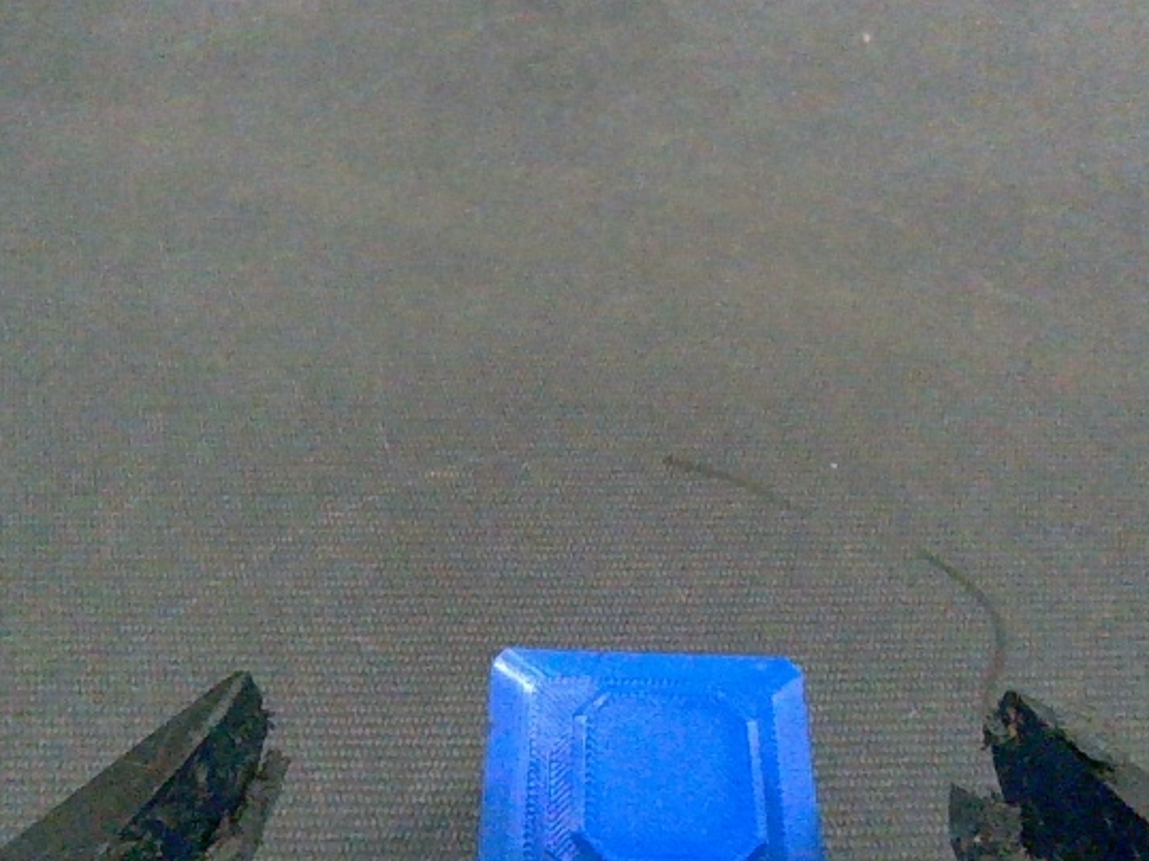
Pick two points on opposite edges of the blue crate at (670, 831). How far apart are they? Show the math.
Real span ~ 4.3 cm
Opposite edges: (481, 825), (818, 836)
Span in the image = sqrt((818 - 481)**2 + (836 - 825)**2) = 337 px
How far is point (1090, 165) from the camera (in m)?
0.329
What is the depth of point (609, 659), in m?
0.116
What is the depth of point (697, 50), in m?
0.369
